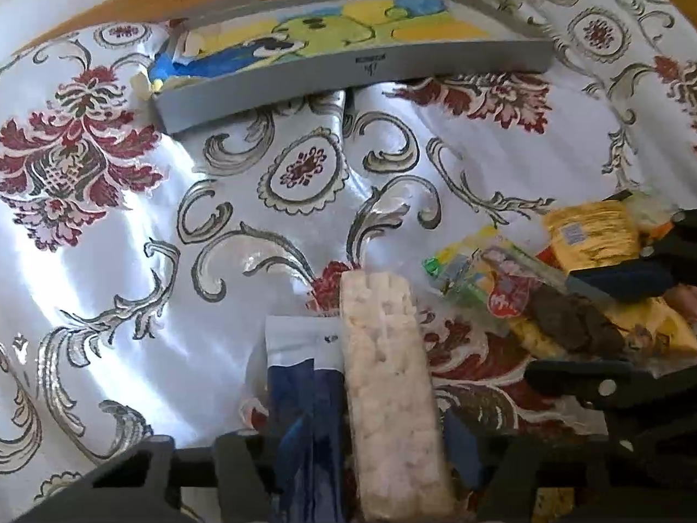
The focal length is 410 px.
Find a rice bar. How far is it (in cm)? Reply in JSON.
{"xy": [401, 470], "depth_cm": 13.8}
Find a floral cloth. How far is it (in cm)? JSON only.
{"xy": [113, 263], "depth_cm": 20.6}
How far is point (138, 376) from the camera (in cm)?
16.9
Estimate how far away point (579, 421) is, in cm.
15.8
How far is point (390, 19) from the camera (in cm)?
39.6
